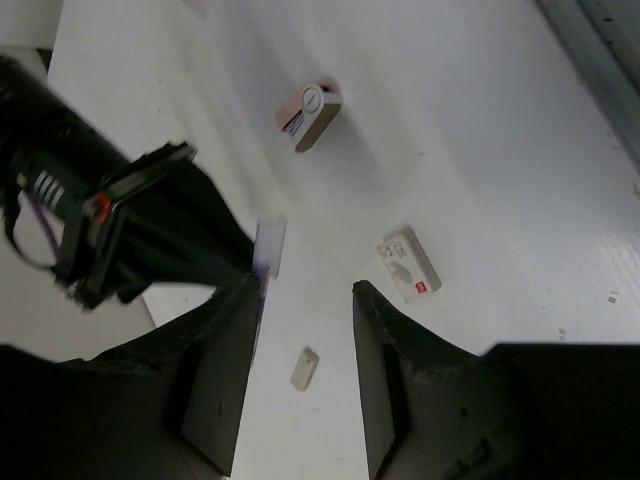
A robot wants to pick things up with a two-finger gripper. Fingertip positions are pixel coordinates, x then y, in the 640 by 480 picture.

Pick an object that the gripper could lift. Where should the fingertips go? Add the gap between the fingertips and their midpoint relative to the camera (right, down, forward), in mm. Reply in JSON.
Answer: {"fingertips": [[387, 276], [436, 252]], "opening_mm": 54, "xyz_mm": [76, 18, 331]}

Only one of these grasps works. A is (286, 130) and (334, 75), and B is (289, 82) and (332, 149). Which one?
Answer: B

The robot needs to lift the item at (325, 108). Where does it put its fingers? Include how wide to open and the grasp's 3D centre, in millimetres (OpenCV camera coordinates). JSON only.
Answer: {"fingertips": [[292, 75], [332, 155]], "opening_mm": 84, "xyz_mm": [-7, -116, 356]}

